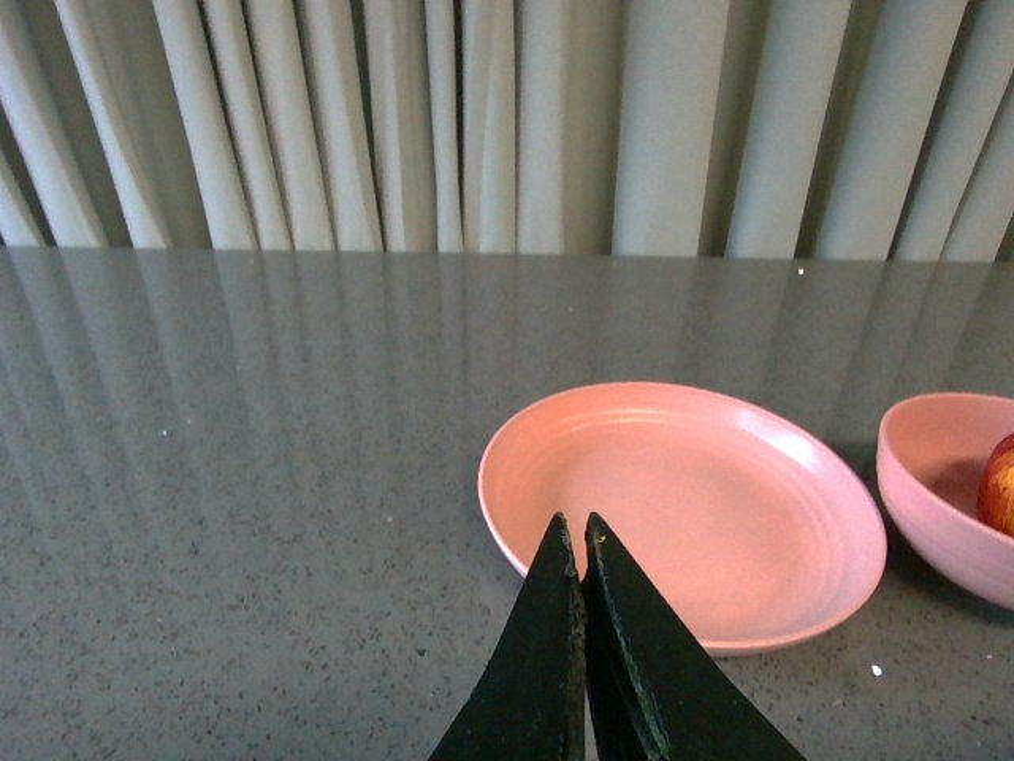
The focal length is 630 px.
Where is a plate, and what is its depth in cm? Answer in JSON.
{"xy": [748, 522], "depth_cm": 32.6}
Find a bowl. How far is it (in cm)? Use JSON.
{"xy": [938, 439], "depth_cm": 34.5}
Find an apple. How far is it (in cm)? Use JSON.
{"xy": [994, 503], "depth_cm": 29.6}
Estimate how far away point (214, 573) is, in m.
0.30
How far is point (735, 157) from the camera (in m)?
0.67
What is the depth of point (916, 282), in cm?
65.2
